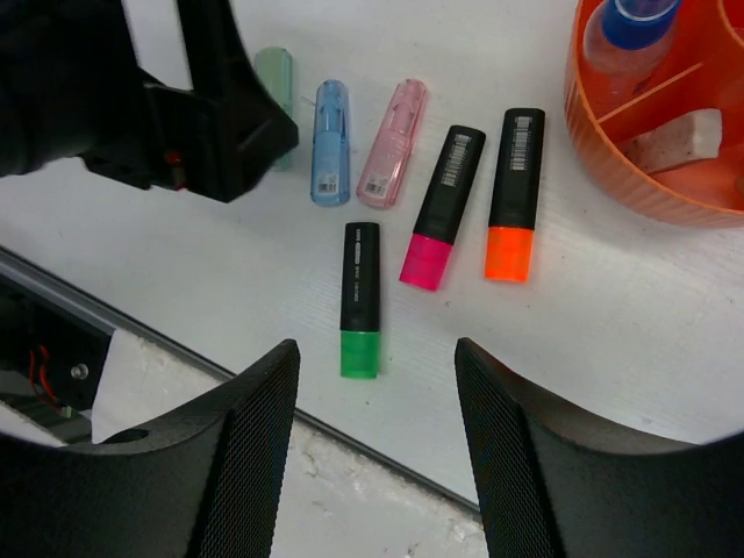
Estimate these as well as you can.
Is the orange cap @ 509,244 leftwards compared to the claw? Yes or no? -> No
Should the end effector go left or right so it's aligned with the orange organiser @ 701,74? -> Right
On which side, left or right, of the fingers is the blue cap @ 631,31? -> Right
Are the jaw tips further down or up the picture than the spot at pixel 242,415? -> Up
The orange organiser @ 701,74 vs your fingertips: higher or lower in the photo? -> Higher
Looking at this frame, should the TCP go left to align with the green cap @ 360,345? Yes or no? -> Yes
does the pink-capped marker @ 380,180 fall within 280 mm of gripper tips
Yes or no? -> Yes
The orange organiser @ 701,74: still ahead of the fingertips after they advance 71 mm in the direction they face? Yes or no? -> Yes
